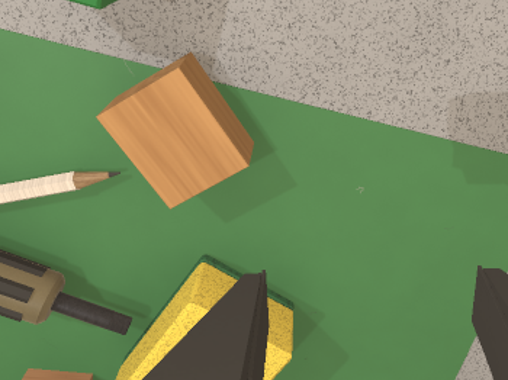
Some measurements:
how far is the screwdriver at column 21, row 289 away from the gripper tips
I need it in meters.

Approximately 0.226 m

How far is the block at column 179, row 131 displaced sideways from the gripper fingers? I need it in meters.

Left by 0.068 m

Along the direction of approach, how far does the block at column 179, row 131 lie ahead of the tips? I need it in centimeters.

Approximately 13.1 cm

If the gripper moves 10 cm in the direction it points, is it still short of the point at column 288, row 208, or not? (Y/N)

Y

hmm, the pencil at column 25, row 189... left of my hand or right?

Left

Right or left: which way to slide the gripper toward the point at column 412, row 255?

Right

